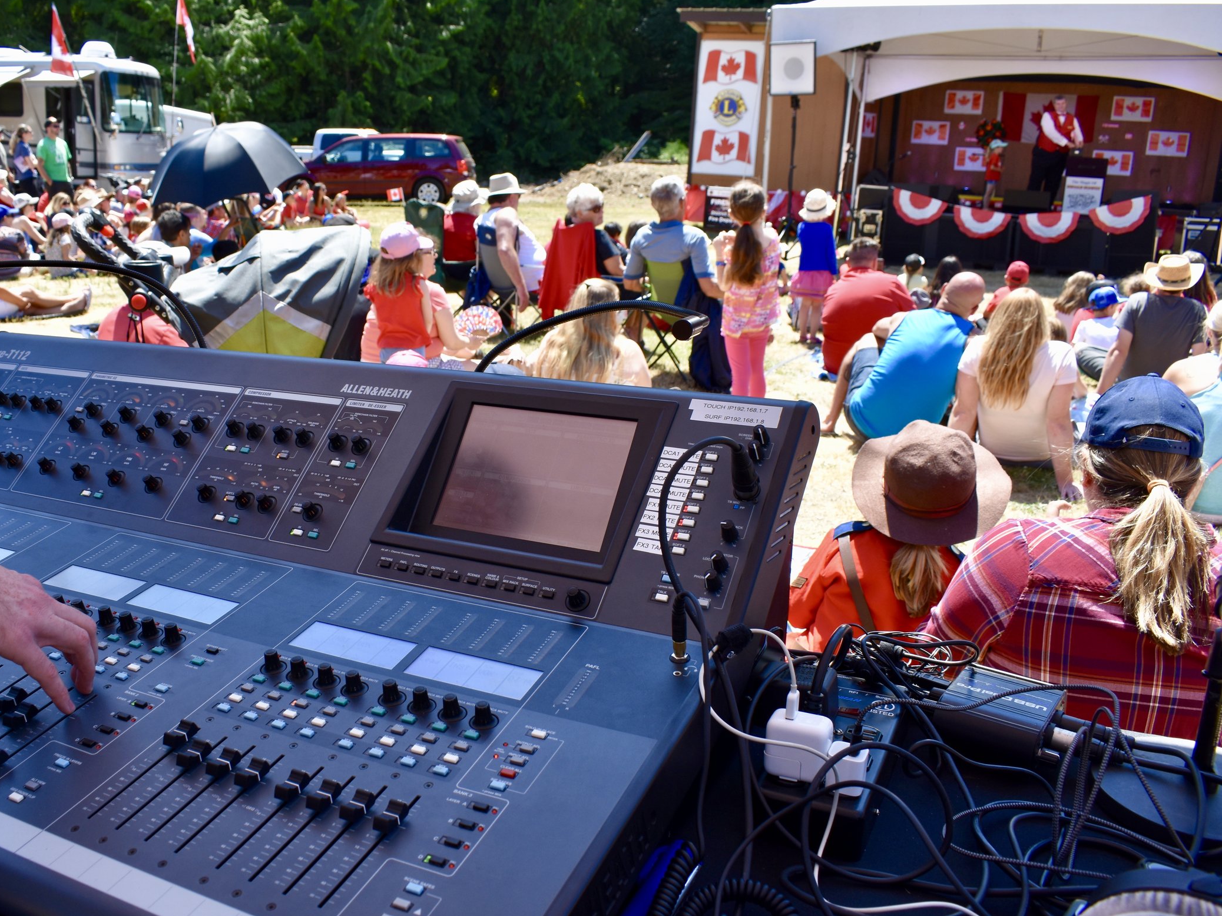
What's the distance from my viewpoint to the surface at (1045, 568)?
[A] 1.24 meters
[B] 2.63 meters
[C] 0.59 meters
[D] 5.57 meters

[B]

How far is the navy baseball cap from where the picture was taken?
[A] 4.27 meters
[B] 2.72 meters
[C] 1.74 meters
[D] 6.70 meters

[B]

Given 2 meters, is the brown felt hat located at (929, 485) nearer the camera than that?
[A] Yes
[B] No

[B]

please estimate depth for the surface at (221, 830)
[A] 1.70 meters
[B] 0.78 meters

[A]

